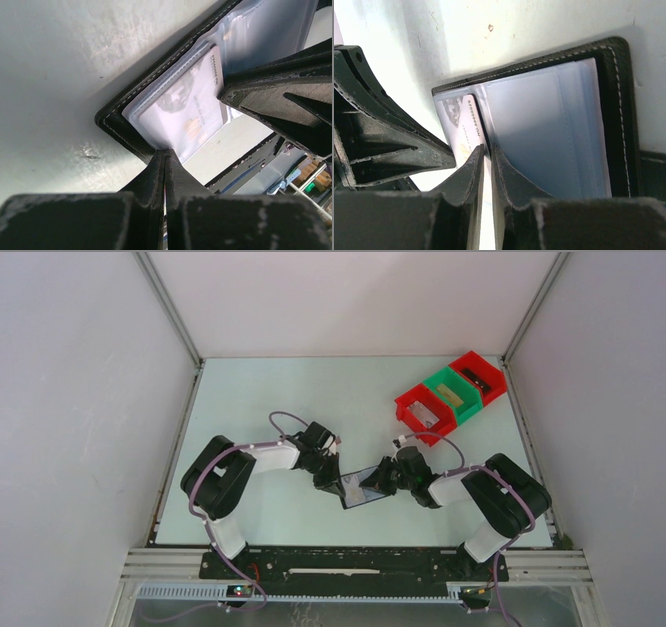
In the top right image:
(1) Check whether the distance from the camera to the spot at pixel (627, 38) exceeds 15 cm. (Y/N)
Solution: N.
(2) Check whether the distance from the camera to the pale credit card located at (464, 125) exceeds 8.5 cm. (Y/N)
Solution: Y.
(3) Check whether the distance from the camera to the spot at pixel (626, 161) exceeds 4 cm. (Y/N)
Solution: Y.
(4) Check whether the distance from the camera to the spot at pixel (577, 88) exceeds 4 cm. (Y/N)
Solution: Y.
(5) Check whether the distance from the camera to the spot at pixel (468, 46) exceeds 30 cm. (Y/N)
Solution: N.
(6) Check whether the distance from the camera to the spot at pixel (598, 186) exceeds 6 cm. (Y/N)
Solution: Y.
